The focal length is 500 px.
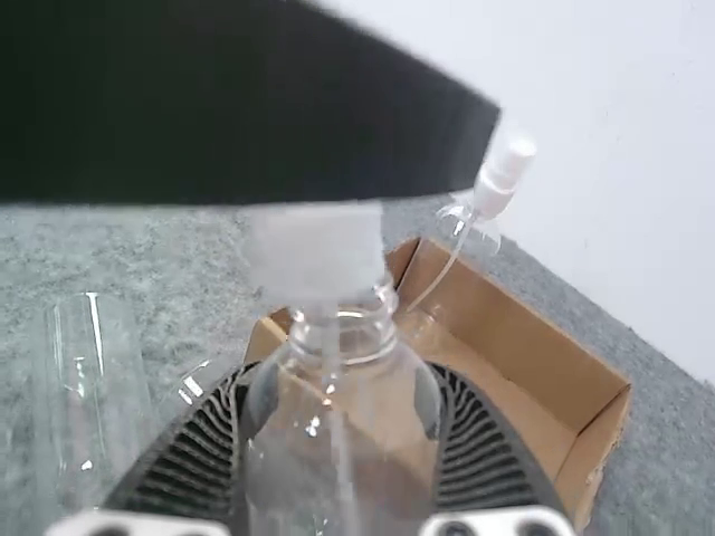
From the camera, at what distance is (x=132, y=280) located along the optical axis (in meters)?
0.279

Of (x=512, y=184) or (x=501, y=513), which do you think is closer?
(x=501, y=513)

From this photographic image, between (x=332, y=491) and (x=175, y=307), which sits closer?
(x=332, y=491)

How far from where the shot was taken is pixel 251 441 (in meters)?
0.103

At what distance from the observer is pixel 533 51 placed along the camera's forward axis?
440 millimetres

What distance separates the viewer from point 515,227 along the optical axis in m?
0.496

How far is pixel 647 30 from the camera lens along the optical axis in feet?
1.239

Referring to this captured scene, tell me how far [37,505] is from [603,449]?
254 millimetres

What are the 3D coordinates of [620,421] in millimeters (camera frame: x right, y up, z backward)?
(133, -81, -267)

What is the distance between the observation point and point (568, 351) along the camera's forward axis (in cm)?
31.6

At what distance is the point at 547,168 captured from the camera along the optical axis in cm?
45.9

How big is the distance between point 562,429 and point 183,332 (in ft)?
0.781

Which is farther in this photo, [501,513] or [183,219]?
[183,219]

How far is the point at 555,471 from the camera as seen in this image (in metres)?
0.293

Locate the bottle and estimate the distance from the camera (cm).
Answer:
(334,447), 9.7 cm

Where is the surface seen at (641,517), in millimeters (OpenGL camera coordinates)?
(157, -143, -289)

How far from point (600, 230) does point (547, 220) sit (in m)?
0.047

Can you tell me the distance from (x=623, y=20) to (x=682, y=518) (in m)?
0.350
